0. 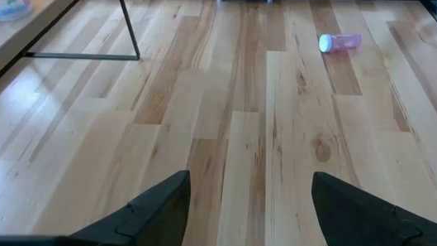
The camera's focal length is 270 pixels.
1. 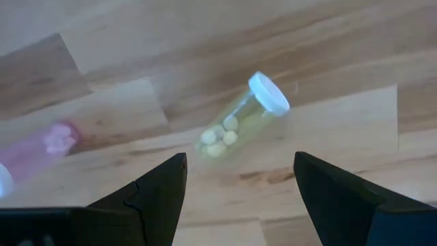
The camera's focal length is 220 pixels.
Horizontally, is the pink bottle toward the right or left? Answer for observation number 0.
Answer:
right
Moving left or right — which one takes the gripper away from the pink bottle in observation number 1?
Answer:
right
